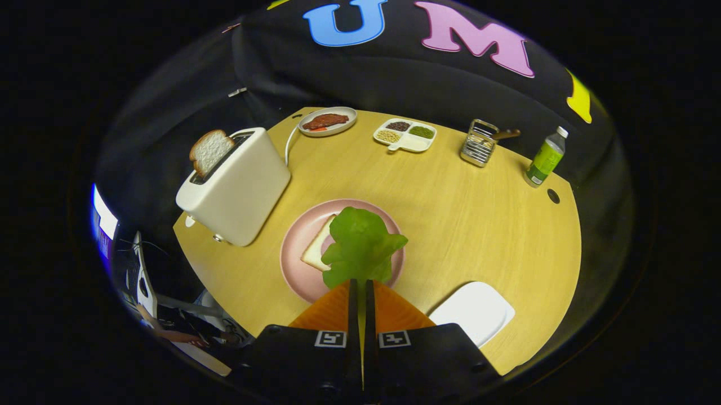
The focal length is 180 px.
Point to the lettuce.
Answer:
(361, 247)

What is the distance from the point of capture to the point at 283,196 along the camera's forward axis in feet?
1.27

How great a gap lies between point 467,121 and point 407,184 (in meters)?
0.38

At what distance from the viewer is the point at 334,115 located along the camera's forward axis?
1.788 ft

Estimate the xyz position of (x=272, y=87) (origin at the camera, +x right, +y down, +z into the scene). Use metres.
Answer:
(-0.454, -0.689, 0.618)

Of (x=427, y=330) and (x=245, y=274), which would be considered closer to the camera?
(x=427, y=330)

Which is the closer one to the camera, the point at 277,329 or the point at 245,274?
the point at 277,329

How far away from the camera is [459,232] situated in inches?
11.75

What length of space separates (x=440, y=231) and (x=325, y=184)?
260 millimetres

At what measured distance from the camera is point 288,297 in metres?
0.26

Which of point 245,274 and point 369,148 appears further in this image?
point 369,148

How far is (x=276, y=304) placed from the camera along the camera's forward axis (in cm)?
25.3

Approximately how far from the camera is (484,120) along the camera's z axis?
437 mm

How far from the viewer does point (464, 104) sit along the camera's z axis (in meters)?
0.42

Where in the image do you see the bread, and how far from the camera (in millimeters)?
(315, 251), 262 millimeters

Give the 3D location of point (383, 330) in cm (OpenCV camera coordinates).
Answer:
(1.0, 7.3, 7.7)

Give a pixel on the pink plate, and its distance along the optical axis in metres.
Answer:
[299,235], 0.297 metres

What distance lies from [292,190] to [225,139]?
0.20 m

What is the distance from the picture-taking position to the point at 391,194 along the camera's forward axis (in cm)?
36.4

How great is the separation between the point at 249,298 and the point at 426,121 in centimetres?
76.0
